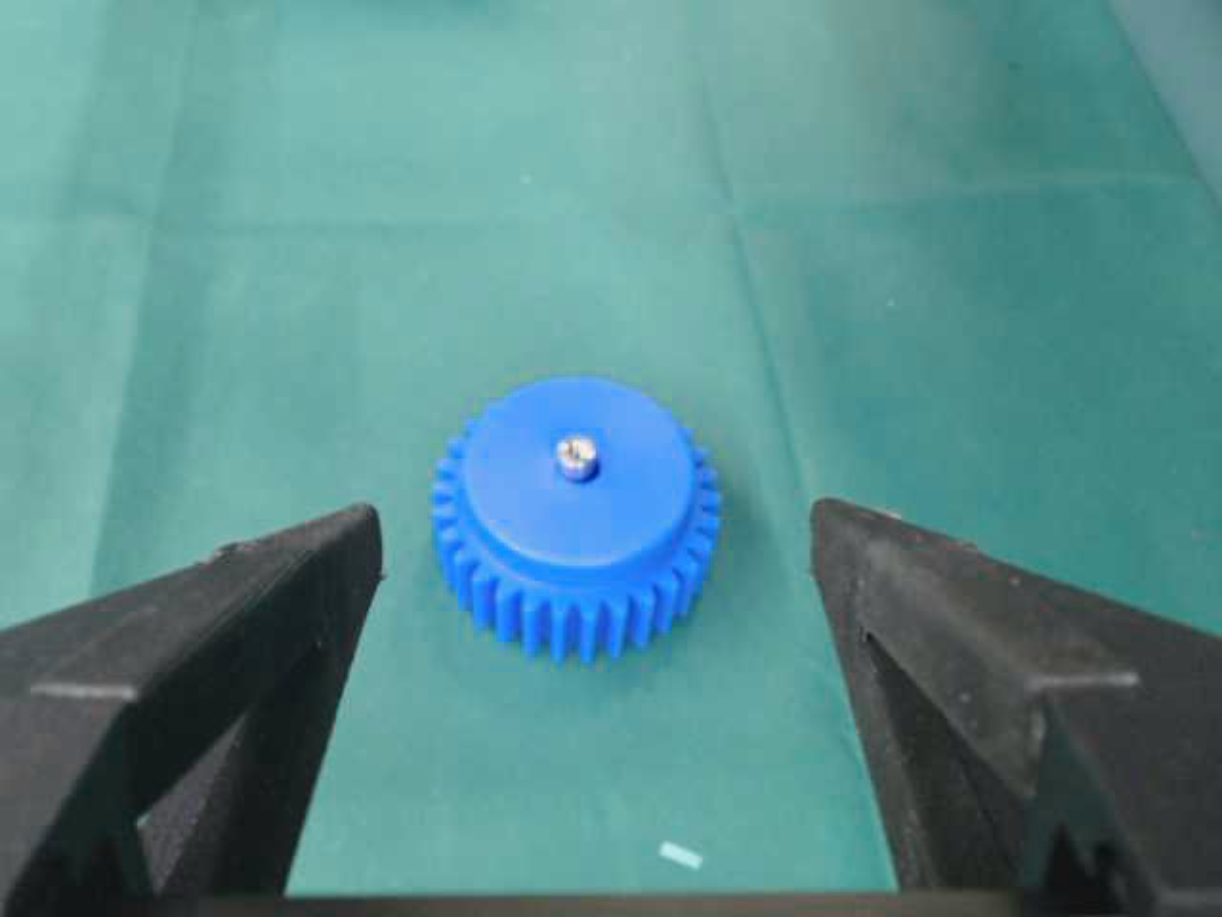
Edge to edge, how wide is the gear (mm)?
91
Estimate the distance that separates the hub at pixel [577, 457] and the gear at pixel [575, 518]. [mm]
20
Estimate depth: the gear. [mm]
378
